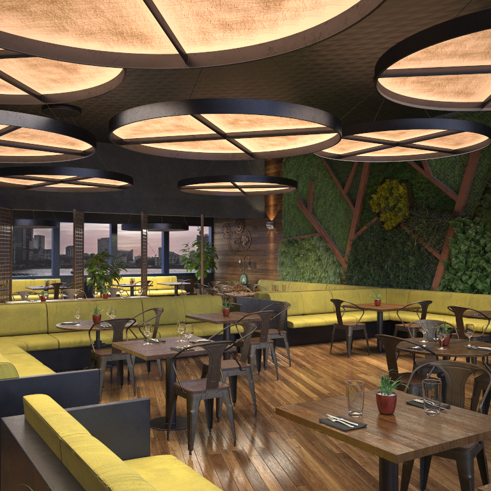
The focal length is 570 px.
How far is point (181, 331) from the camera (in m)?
5.652
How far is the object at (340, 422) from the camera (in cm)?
293.1
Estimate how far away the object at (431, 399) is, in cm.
308.5
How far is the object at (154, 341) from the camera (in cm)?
568.4
